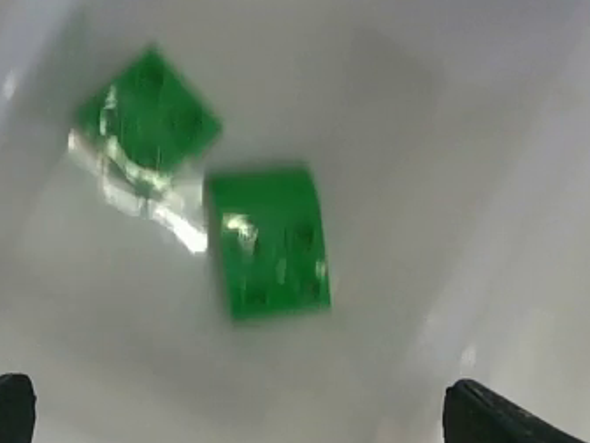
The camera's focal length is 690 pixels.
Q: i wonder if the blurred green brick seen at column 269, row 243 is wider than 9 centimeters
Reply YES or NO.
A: NO
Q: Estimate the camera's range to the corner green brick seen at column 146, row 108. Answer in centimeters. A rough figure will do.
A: I'd estimate 20 centimeters.
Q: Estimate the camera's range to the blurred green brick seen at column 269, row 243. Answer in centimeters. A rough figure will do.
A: Roughly 21 centimeters.
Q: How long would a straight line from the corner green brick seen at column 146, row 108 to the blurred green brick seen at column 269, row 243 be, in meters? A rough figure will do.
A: 0.05 meters
